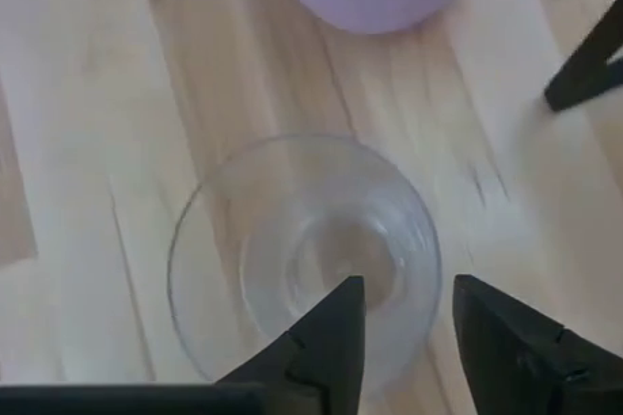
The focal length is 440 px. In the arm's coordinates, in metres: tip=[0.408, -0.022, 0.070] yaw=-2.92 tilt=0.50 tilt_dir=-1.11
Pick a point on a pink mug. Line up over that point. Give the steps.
Pink mug: at (367, 0)
Where the gripper would land: (413, 281)
Gap right in the picture ≈ -0.020 m
Gap up in the picture ≈ 0.130 m
Picture right, in the arm's axes = (cos(yaw), sin(yaw)) = (cos(-2.92), sin(-2.92)) = (-0.976, -0.220)
Picture up, in the arm's axes = (-sin(yaw), cos(yaw)) = (0.220, -0.976)
Move = gap right × picture right + gap up × picture up = -0.020 × (-0.976, -0.220) + 0.130 × (0.220, -0.976) = (0.048, -0.122) m
Goal = tip + move = (0.408, -0.022) + (0.048, -0.122) = (0.456, -0.144) m
Length of the move = √(0.048² + (-0.122)²) = 0.131 m
Already lined up (within 0.02 m)? 0.131 ≥ 0.02, so no
